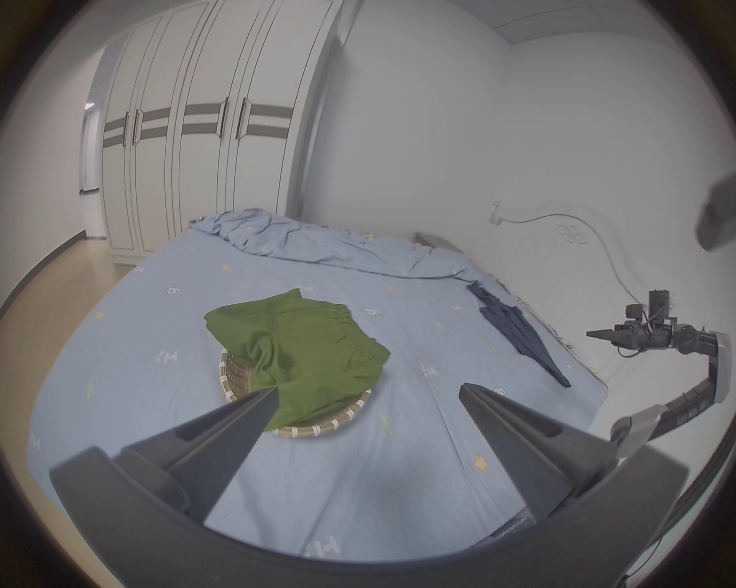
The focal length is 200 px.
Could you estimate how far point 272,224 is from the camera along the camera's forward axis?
900 mm

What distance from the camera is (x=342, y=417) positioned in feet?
0.837

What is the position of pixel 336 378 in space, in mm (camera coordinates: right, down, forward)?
(-47, 125, 277)

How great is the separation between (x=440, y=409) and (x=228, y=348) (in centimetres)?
43.6

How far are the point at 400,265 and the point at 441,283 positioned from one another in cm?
24.3

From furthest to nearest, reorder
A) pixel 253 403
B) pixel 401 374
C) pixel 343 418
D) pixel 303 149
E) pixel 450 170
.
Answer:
1. pixel 450 170
2. pixel 303 149
3. pixel 401 374
4. pixel 343 418
5. pixel 253 403

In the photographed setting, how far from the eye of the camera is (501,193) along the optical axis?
1333 millimetres

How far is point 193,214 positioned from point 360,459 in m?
1.562

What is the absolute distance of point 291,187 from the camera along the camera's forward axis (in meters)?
1.207

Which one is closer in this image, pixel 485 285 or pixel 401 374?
pixel 401 374

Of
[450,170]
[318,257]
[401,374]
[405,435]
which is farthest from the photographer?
[450,170]

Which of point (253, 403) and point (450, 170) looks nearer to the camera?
point (253, 403)

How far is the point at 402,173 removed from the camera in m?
1.599

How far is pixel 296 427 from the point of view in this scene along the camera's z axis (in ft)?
0.730

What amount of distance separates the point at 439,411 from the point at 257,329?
398mm

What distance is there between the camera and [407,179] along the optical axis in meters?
1.642

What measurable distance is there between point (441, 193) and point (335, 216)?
1063mm

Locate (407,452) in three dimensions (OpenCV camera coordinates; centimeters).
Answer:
(6.9, 28.4, 29.2)

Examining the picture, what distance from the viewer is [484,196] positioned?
1.505 meters

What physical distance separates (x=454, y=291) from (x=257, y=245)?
93.1cm

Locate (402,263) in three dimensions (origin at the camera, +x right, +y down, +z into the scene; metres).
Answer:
(0.164, -0.146, 0.942)

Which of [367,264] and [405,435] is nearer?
[405,435]

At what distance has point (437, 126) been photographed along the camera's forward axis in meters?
1.381
